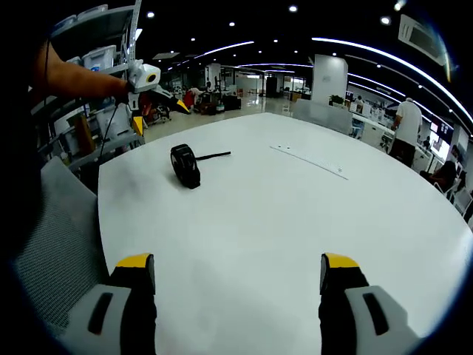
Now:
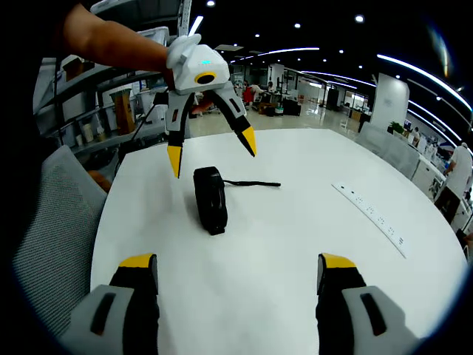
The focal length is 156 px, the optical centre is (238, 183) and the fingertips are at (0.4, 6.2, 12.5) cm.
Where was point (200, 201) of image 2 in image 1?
[178, 169]
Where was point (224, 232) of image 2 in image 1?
[200, 185]
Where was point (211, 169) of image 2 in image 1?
[183, 146]
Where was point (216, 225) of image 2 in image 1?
[193, 181]
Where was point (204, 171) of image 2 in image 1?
[178, 148]
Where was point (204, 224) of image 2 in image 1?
[184, 184]
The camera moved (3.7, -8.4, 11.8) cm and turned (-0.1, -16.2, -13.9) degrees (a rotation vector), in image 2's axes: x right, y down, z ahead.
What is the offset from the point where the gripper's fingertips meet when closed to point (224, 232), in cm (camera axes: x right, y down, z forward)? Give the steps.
In image 1: (200, 185)
Lens distortion: small
Without the rotation = (200, 185) rotated by (0.1, 16.2, 13.9) degrees = (245, 181)
Parallax in y = 181 - 232 = -51 px
Pixels from centre = 181 - 183 = -2 px
Depth = (focal length × move down - pixels from centre × move ahead) / parallax = (156 × (-8.4) - (-2) × 11.8) / (-51) = (-1310.4 - (-23.6)) / (-51) = -1286.8 / (-51) = 25.2 cm
Right of the camera ≈ -2.4 cm
Down from the camera ≈ 8.4 cm
From the fingertips = (right, down, depth) - fingertips = (-2.4, 8.4, 25.2) - (0.4, 6.2, 12.5) = (-2.8, 2.2, 12.7) cm
Would closing now pinch that exact spot? no
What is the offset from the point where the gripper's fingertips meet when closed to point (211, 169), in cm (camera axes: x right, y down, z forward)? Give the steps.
In image 1: (183, 146)
Lens distortion: too large to triangulate
Estimated depth ≈ 25.4 cm
Right of the camera = (x - centre x) × depth / focal length = (211 - 238) × 25.4 / 156 = -4.4 cm
Down from the camera = (y - centre y) × depth / focal length = (169 - 183) × 25.4 / 156 = -2.3 cm
From the fingertips = (right, down, depth) - fingertips = (-4.4, -2.3, 25.4) - (0.4, 6.2, 12.5) = (-4.8, -8.5, 12.9) cm
Would closing now pinch that exact spot? no
